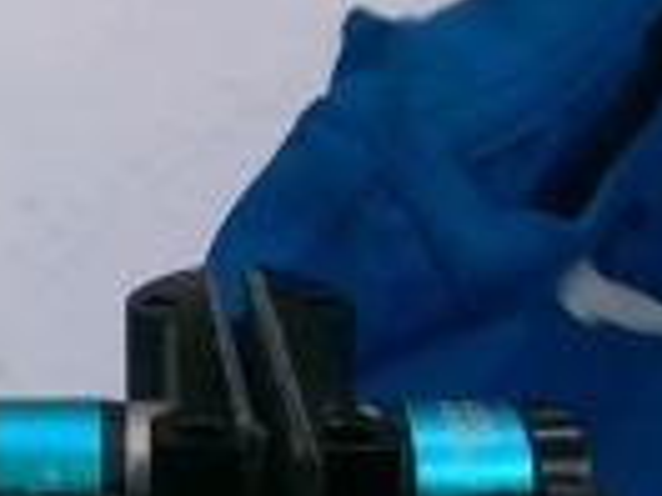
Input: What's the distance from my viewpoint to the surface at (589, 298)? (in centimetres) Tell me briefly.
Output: Along the camera's viewing axis, the surface at (589, 298) is 27.3cm out.
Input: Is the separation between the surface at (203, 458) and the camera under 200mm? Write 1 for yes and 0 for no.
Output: 1
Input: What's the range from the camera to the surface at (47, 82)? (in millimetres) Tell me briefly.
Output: The surface at (47, 82) lies at roughly 317mm from the camera.
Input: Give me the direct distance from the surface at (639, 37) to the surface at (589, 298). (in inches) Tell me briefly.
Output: The surface at (639, 37) and the surface at (589, 298) are 3.2in apart.
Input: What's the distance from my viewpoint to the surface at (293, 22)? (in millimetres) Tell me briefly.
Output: The surface at (293, 22) appears at a camera distance of 357mm.
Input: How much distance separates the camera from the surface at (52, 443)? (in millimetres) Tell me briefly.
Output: The camera is separated from the surface at (52, 443) by 87mm.
